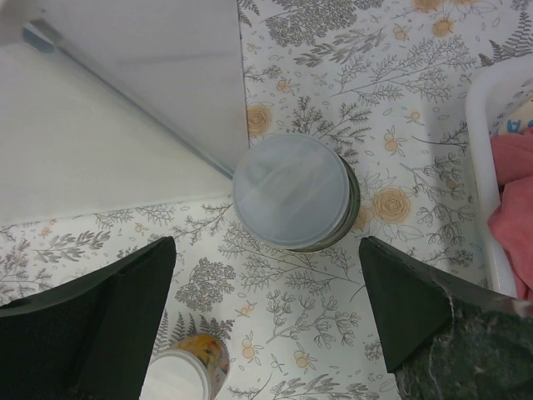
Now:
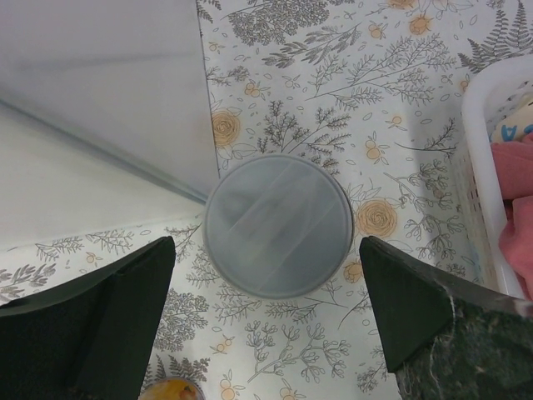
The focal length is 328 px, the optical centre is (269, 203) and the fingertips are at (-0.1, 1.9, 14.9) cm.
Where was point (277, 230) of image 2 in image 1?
[288, 192]
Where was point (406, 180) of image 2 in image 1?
[421, 171]
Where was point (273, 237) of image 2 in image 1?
[285, 198]
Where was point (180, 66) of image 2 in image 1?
[221, 64]
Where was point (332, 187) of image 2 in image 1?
[336, 162]
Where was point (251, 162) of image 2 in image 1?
[273, 139]
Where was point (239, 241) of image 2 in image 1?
[256, 202]
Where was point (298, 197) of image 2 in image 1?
[307, 167]
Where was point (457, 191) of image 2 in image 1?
[469, 182]
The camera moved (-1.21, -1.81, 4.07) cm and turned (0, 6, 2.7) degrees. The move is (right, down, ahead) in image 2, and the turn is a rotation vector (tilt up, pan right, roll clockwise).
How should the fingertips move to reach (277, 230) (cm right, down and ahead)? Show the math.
Match in image 1: (288, 192)
Lens distortion: small
Without the rotation = (288, 192) rotated by (0, -6, -2.7) degrees = (253, 192)
Parallax in y = 192 - 230 = -38 px
Pixels from centre = 192 - 203 = -11 px
Depth = (focal length * move down - pixels from centre * move ahead) / parallax = (328 * (-1.81) - (-11) * 4.07) / (-38) = (-593.68 - (-44.77)) / (-38) = -548.91 / (-38) = 14.4 cm
Right of the camera = (x - centre x) * depth / focal length = (277 - 269) * 14.4 / 328 = 0.4 cm
Down from the camera = (y - centre y) * depth / focal length = (230 - 203) * 14.4 / 328 = 1.2 cm
From the fingertips = (right, down, depth) - fingertips = (0.4, 1.2, 14.4) - (-0.1, 1.9, 14.9) = (0.5, -0.7, -0.5) cm
Would closing now pinch that exact spot? yes
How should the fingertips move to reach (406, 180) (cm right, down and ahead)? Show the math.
Match in image 1: (421, 171)
Lens distortion: small
Without the rotation = (421, 171) rotated by (0, -6, -2.7) degrees = (380, 166)
Parallax in x = 380 - 406 = -26 px
Pixels from centre = 380 - 269 = 111 px
Depth = (focal length * move right - pixels from centre * move ahead) / parallax = (328 * (-1.21) - 111 * 4.07) / (-26) = (-396.88 - 451.77) / (-26) = -848.65 / (-26) = 32.6 cm
Right of the camera: about 13.8 cm
Down from the camera: about -2.4 cm
From the fingertips = (right, down, depth) - fingertips = (13.8, -2.4, 32.6) - (-0.1, 1.9, 14.9) = (13.9, -4.3, 17.7) cm
Would closing now pinch that exact spot? no
